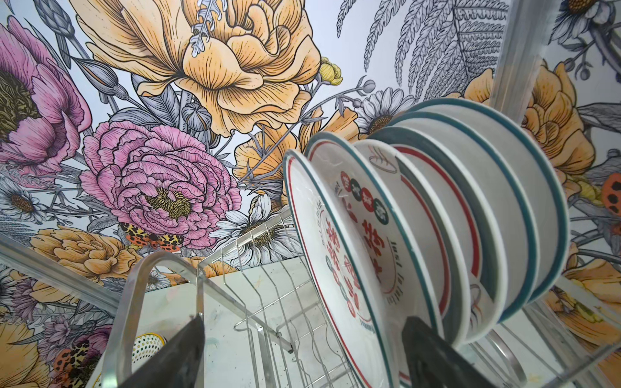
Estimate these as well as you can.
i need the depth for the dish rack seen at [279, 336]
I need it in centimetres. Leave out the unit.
45.8
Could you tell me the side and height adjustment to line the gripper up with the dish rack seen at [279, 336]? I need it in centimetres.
4.9 left, then 34.7 down
